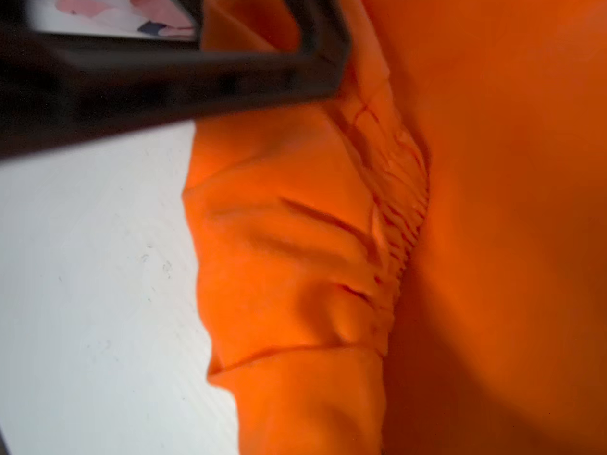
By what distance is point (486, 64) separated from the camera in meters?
0.111

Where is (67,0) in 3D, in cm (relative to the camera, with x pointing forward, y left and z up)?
(21.5, 14.4, 12.9)

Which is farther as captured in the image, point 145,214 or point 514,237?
point 145,214

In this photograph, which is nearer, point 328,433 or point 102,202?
point 328,433

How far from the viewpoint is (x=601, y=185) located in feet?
0.311

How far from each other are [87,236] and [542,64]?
0.211 meters

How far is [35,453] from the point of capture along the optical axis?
0.154m

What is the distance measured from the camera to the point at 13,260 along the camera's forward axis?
18.6 centimetres

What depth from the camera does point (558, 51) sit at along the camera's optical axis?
0.107 metres

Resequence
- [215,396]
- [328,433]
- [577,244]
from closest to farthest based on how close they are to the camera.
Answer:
[328,433] < [577,244] < [215,396]

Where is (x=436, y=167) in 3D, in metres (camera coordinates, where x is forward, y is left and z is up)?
(0.105, -0.045, 0.018)

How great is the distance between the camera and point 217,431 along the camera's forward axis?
0.130 meters

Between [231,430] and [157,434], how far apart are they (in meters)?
0.034

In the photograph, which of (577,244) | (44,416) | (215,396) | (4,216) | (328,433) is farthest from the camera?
(4,216)

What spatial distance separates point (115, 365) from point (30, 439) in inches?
2.12

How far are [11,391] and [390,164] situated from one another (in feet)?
0.672

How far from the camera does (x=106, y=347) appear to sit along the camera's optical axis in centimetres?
15.5

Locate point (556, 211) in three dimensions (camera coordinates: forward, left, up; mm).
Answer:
(96, -80, 5)

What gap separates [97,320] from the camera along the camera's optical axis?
6.30 inches

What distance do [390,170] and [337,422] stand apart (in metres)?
0.066

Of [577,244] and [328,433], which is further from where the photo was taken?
[577,244]

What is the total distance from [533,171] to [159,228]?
0.515ft

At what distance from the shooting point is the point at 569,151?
9.9 centimetres
